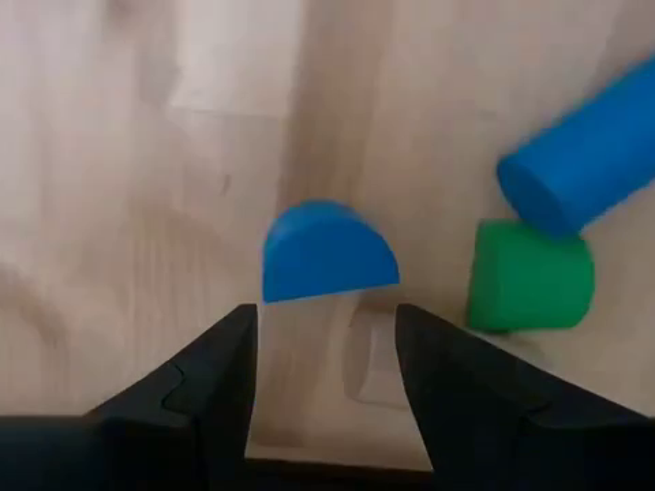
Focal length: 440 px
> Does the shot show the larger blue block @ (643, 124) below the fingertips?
No
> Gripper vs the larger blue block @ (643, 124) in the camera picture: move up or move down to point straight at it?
Up
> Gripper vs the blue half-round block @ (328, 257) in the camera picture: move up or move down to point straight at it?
Up
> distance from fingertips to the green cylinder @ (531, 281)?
Roughly 7.3 centimetres
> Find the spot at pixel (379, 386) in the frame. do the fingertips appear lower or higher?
Higher
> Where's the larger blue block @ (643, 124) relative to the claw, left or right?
Right
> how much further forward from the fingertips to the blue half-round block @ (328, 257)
Roughly 1.7 centimetres
